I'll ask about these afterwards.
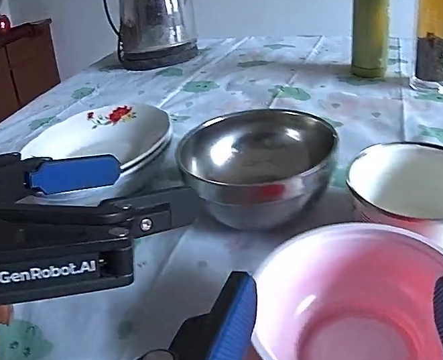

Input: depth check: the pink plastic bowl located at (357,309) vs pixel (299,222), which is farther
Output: pixel (299,222)
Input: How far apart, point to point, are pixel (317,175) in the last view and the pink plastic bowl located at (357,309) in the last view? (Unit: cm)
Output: 9.5 cm
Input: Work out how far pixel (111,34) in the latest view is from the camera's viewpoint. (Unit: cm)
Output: 231.6 cm
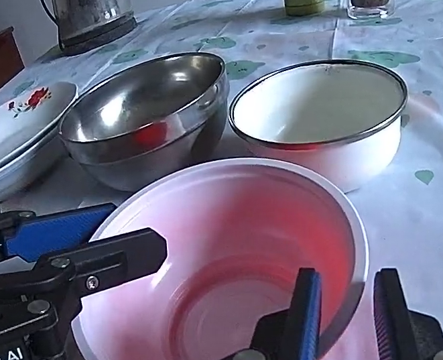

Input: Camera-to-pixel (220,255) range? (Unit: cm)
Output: 19.9 cm
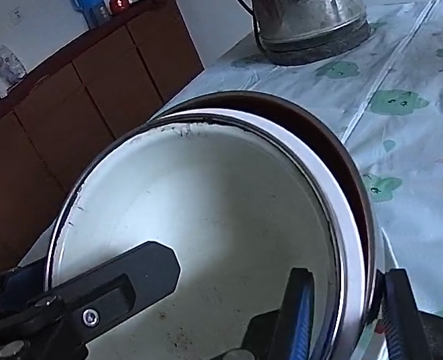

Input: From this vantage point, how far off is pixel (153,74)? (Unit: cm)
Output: 233.5 cm
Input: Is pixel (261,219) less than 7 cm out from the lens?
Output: no
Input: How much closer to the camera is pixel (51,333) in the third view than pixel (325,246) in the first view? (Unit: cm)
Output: 13.5 cm
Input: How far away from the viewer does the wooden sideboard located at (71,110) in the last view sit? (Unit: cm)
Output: 197.2 cm
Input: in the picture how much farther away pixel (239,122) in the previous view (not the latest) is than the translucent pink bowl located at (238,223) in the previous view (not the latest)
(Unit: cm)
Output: 4.8 cm
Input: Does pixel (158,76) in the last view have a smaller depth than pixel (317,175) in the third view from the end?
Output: no
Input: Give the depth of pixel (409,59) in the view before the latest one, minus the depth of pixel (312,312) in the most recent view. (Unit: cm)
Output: 24.6 cm
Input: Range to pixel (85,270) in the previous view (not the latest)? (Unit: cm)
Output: 13.8 cm
